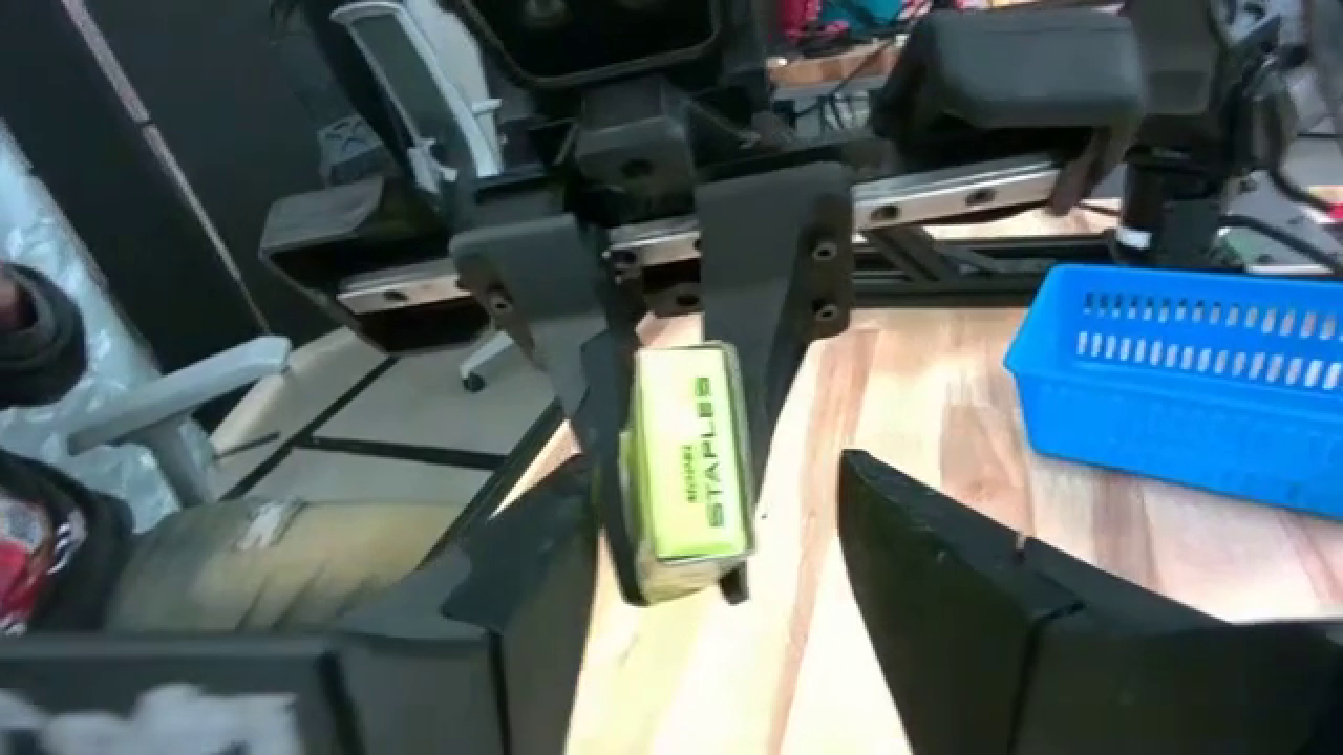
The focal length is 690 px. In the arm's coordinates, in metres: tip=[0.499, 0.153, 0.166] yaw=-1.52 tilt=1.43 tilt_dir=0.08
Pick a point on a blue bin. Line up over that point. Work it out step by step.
Blue bin: pixel (1178, 365)
Going straight down, the gripper lands at: (733, 490)
Error right in the image ~ 0.232 m
Error up in the image ~ 0.233 m
Image right, in the arm's axes = (cos(yaw), sin(yaw)) = (cos(-1.52), sin(-1.52)) = (0.051, -0.999)
Image up, in the arm's axes = (-sin(yaw), cos(yaw)) = (0.999, 0.051)
Move = error right * image right + error up * image up = 0.232 * (0.051, -0.999) + 0.233 * (0.999, 0.051) = (0.245, -0.220) m
Target = tip + move = (0.499, 0.153) + (0.245, -0.220) = (0.744, -0.067) m
Distance to move = sqrt(0.245**2 + (-0.220)**2) = 0.329 m
Lined up before the move (within 0.02 m)? 0.329 >= 0.02, so no
